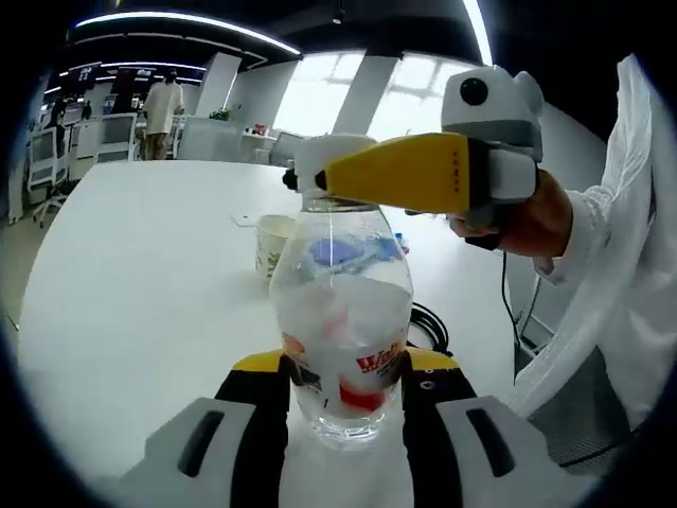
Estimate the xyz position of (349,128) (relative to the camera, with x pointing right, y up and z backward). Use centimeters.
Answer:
(14.1, 180.6, -286.7)

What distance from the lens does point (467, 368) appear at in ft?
0.87

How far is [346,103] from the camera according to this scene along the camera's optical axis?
2812 mm

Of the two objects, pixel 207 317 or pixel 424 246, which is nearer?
pixel 207 317

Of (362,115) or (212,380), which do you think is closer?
(212,380)

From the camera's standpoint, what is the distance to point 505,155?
6.5 cm

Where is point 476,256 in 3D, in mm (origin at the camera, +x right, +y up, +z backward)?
(652, -11, -915)

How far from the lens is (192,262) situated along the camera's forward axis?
27.2cm

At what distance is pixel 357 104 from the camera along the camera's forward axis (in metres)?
2.71

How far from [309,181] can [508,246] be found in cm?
16.5

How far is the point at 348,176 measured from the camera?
59 millimetres

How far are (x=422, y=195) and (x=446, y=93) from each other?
130mm

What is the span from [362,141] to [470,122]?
0.11 meters

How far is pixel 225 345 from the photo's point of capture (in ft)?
0.63

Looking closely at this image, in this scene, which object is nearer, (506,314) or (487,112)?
(487,112)

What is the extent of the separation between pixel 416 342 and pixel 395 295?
0.855ft

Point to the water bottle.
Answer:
(341,318)

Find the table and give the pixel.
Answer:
(138,265)

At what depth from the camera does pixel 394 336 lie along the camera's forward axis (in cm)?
8.2

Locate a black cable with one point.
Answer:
(429, 323)
